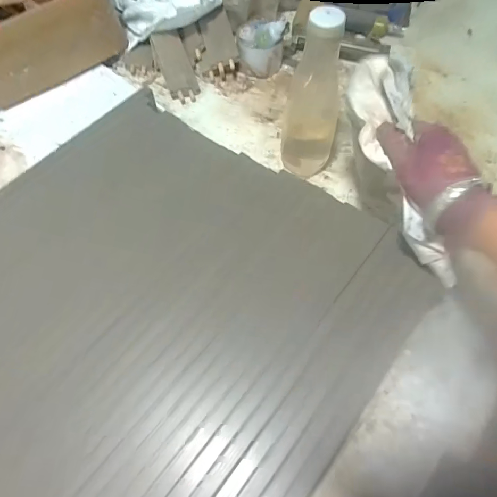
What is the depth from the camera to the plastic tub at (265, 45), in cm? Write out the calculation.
Edge pixels: (262, 20), (262, 78)
Actual size across the view ≈ 10.3 cm
Apparent size = 78 - 20 = 58 px
Focal length ≈ 390 px
Distance from the camera = focal length × actual size / apparent size = 390 × 10.3 / 58 = 69.3 cm
